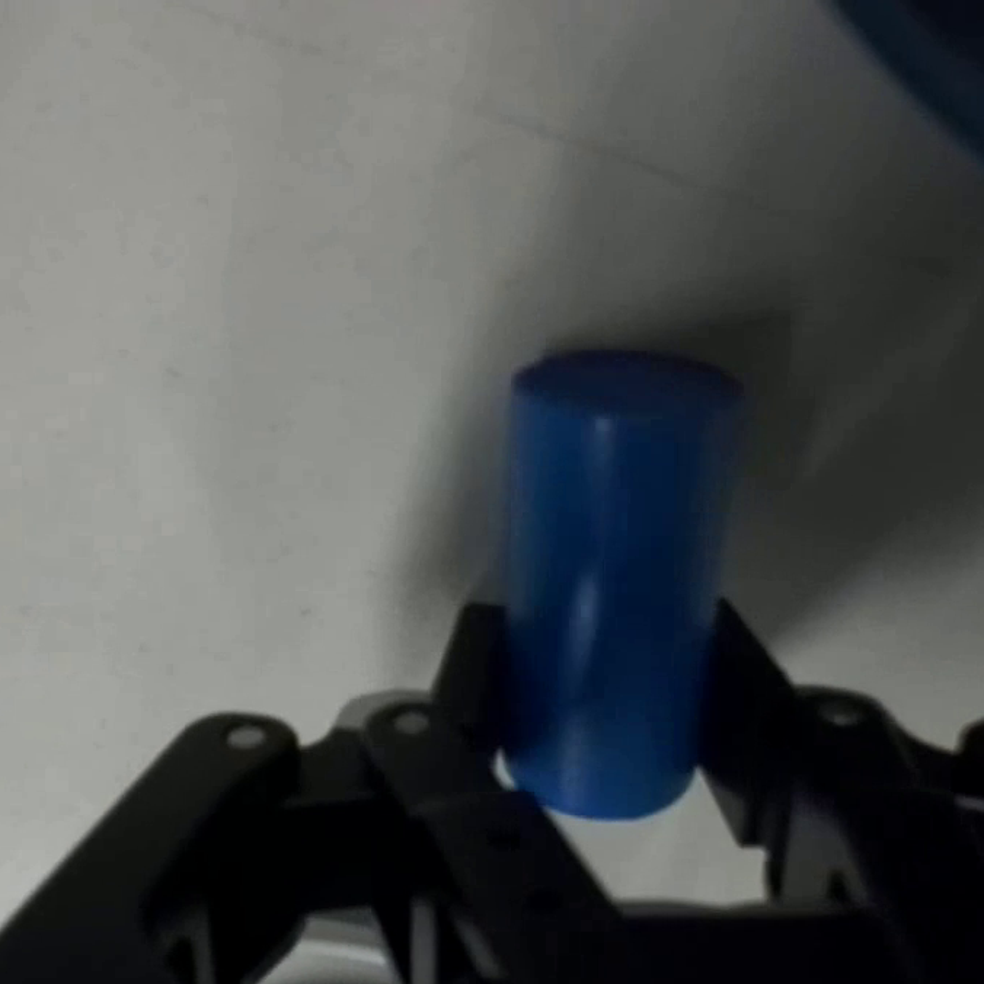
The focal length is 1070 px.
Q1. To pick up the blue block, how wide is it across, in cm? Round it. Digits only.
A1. 3

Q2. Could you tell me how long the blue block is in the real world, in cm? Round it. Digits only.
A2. 6

